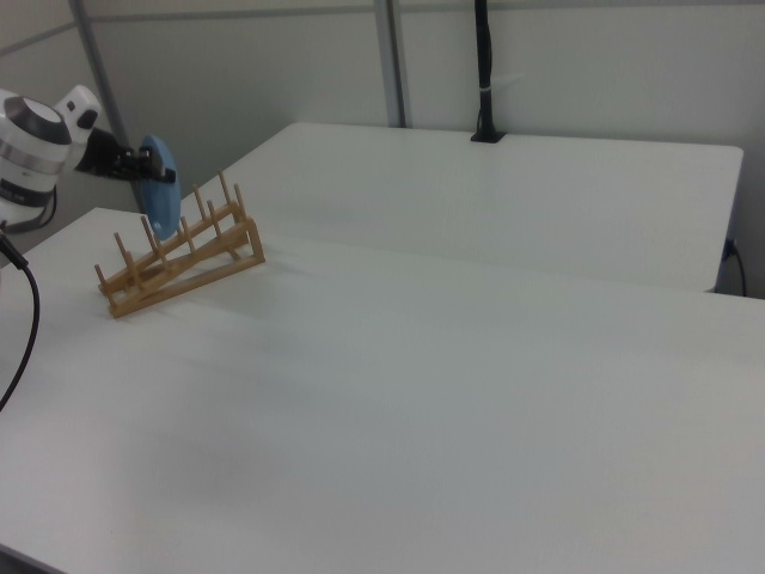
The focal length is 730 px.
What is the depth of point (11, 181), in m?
0.97
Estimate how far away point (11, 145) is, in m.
0.96
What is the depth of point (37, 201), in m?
1.01
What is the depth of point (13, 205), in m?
0.98
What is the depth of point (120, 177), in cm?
124.5
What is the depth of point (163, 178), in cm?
125.6
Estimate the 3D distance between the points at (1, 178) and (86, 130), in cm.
30.6
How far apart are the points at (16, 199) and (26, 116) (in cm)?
11.1
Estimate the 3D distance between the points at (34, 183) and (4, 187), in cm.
3.7
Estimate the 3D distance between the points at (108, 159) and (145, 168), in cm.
8.0
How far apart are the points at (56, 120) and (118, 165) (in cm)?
19.6
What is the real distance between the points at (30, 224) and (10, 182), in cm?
7.0
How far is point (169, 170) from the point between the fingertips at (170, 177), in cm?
2.4
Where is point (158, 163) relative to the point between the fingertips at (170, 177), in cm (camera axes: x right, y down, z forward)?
-0.3, -1.5, -5.9
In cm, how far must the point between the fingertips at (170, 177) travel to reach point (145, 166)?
6.7
